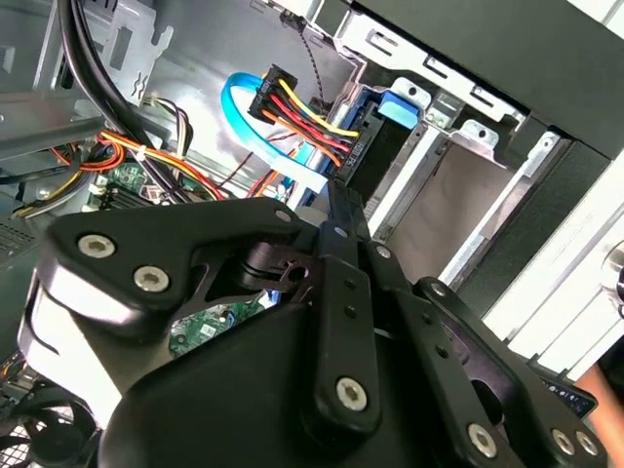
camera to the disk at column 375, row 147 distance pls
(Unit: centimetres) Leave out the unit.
17.3

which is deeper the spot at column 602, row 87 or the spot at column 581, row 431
spot at column 602, row 87

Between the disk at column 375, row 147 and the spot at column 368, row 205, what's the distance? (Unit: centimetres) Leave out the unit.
2.8

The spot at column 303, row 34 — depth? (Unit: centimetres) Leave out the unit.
29.5

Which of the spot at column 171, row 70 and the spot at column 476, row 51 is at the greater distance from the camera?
spot at column 171, row 70

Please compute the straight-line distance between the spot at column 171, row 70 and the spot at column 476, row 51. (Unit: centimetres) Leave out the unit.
25.0

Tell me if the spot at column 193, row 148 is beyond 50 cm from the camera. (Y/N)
N

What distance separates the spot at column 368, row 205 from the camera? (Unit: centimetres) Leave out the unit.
18.5

